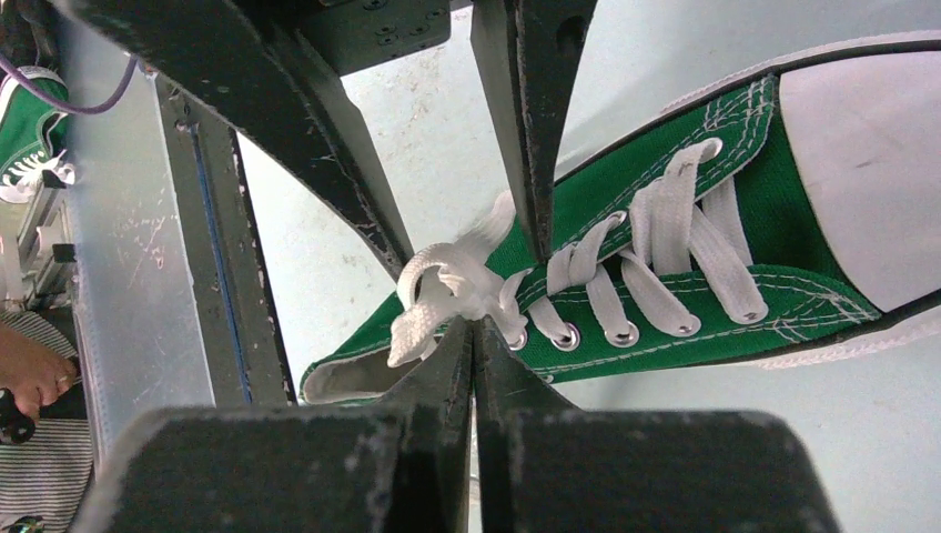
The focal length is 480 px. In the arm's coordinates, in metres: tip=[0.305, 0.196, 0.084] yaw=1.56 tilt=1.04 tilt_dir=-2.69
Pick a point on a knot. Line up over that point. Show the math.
Knot: pixel (472, 291)
Going straight down, the gripper lands at: (472, 324)
Error right in the image ≈ 0.006 m
Error up in the image ≈ 0.011 m
Image right, in the arm's axes = (cos(yaw), sin(yaw)) = (cos(1.56), sin(1.56)) = (0.011, 1.000)
Image up, in the arm's axes = (-sin(yaw), cos(yaw)) = (-1.000, 0.011)
Move = error right * image right + error up * image up = 0.006 * (0.011, 1.000) + 0.011 * (-1.000, 0.011) = (-0.011, 0.006) m
New position = tip + move = (0.305, 0.196) + (-0.011, 0.006) = (0.294, 0.202) m
Distance to move = sqrt((-0.011)^2 + 0.006^2) = 0.013 m
Lined up to begin with (within 0.02 m)? 0.013 < 0.02, so yes
